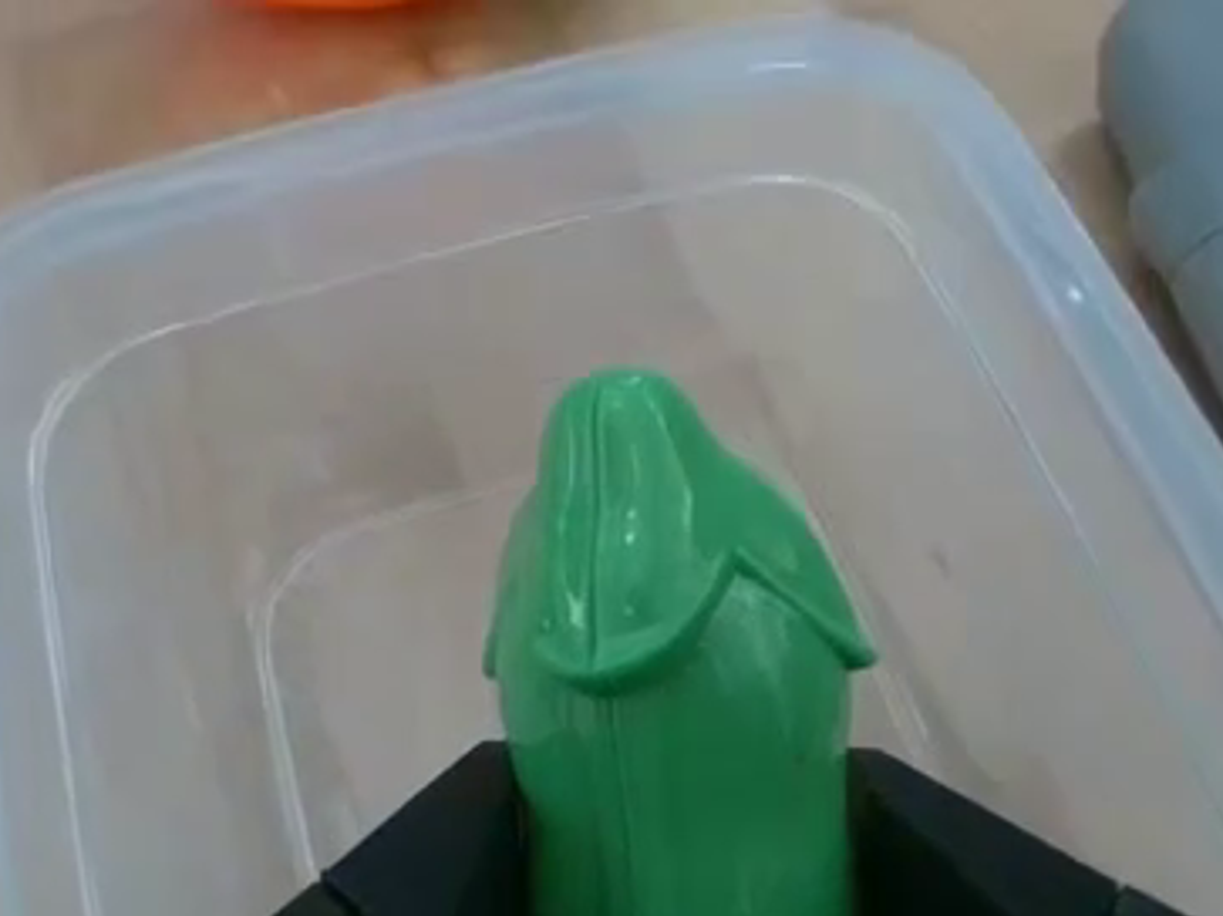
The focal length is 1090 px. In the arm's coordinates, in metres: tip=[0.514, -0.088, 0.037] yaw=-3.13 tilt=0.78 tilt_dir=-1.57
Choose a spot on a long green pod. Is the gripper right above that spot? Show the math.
Long green pod: pixel (672, 675)
Going straight down, the gripper lands at: (699, 805)
Offset right in the picture ≈ -0.004 m
Offset up in the picture ≈ 0.004 m
Picture right, in the arm's axes = (cos(yaw), sin(yaw)) = (cos(-3.13), sin(-3.13)) = (-1.000, -0.012)
Picture up, in the arm's axes = (-sin(yaw), cos(yaw)) = (0.012, -1.000)
Move = offset right × picture right + offset up × picture up = -0.004 × (-1.000, -0.012) + 0.004 × (0.012, -1.000) = (0.004, -0.004) m
Goal = tip + move = (0.514, -0.088) + (0.004, -0.004) = (0.518, -0.092) m
Distance to move = √(0.004² + (-0.004)²) = 0.006 m
Lined up (within 0.02 m)? 0.006 < 0.02, so yes
